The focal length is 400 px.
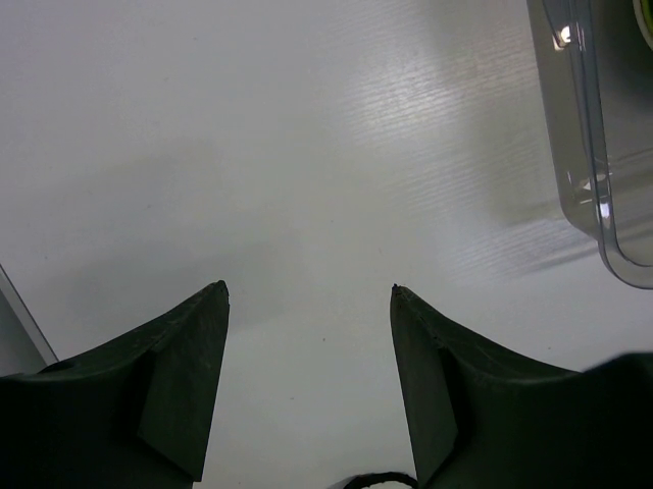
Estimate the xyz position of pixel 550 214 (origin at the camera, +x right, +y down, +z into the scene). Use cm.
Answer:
(18.5, -2.6, 33.4)

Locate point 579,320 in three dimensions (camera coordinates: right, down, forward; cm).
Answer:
(22.7, 6.9, 36.3)

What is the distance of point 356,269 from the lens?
334mm

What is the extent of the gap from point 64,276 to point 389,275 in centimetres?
26.2

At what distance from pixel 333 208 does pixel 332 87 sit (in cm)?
9.1

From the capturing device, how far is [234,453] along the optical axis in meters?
0.372

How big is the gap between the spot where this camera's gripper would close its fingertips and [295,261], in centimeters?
18.0

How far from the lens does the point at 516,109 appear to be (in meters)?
0.310

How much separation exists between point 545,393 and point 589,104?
0.240 meters

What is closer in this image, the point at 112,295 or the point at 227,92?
the point at 227,92

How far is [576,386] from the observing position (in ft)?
0.145

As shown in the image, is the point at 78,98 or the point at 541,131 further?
the point at 541,131

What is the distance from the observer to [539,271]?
0.347m

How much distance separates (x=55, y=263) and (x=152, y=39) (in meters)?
0.187

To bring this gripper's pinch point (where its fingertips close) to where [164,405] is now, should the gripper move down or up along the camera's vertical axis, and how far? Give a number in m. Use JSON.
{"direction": "down", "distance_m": 0.017}

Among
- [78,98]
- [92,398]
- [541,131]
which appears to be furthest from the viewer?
[541,131]

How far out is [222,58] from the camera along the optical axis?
28.5cm

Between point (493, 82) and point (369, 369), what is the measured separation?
0.259m

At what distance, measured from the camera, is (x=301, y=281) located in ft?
1.092

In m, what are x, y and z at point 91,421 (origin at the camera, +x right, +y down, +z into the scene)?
(-0.037, 0.027, 0.061)

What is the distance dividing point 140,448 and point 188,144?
259 mm

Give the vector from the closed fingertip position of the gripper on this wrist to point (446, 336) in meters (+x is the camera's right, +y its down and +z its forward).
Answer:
(0.034, 0.003, -0.056)

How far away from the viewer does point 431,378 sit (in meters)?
0.094

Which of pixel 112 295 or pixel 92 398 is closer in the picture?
pixel 92 398

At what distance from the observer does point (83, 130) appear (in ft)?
0.952

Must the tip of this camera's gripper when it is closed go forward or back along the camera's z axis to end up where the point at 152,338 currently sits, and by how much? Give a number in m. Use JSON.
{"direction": "back", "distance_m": 0.058}

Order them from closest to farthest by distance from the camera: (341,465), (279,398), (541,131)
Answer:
(541,131) → (279,398) → (341,465)
